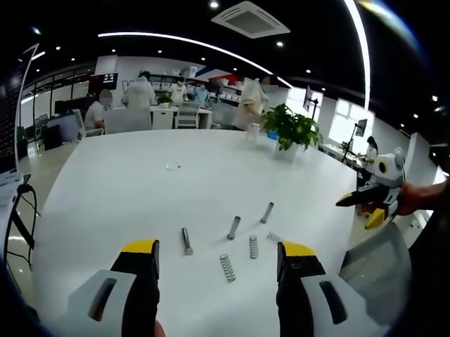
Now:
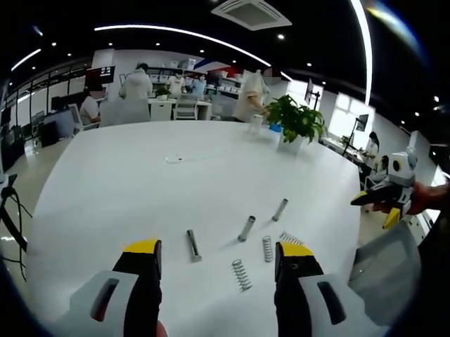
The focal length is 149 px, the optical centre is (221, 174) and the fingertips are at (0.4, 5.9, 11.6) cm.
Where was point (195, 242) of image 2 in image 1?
[188, 239]
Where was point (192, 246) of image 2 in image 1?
[185, 241]
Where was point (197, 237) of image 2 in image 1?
[190, 234]
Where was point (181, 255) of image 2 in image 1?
[175, 249]
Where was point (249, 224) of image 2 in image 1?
[236, 224]
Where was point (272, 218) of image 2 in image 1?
[260, 220]
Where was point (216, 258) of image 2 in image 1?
[206, 252]
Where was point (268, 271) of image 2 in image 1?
[253, 266]
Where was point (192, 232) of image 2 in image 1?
[186, 229]
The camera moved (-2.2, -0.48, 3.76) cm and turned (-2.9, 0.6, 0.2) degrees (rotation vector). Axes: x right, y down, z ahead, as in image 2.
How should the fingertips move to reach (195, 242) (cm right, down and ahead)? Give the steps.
In image 1: (188, 239)
Lens distortion: small
Corrected for the turn = (188, 239) rotated by (2.9, -0.6, -0.2) degrees = (187, 230)
Disparity in y = 230 − 242 = -12 px
Pixels from centre = 230 − 174 = 56 px
Depth = (focal length × move down − pixels from centre × move ahead) / disparity = (149 × (-0.48) − 56 × 3.76) / (-12) = (-71.52 − 210.56) / (-12) = -282.08 / (-12) = 23.5 cm
Right of the camera ≈ -4.6 cm
Down from the camera ≈ 11.7 cm
Offset = (right, down, depth) − fingertips = (-4.6, 11.7, 23.5) − (0.4, 5.9, 11.6) = (-5.0, 5.8, 11.9) cm
Between the fingers? no
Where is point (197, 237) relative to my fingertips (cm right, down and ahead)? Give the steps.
In image 1: (190, 234)
Lens distortion: small
Corrected for the turn = (190, 234) rotated by (2.9, -0.6, -0.2) degrees = (189, 226)
Disparity in y = 226 − 237 = -11 px
Pixels from centre = 226 − 174 = 52 px
Depth = (focal length × move down − pixels from centre × move ahead) / disparity = (149 × (-0.48) − 52 × 3.76) / (-11) = (-71.52 − 195.52) / (-11) = -267.04 / (-11) = 24.3 cm
Right of the camera ≈ -4.3 cm
Down from the camera ≈ 11.0 cm
Offset = (right, down, depth) − fingertips = (-4.3, 11.0, 24.3) − (0.4, 5.9, 11.6) = (-4.7, 5.1, 12.7) cm
Between the fingers? no
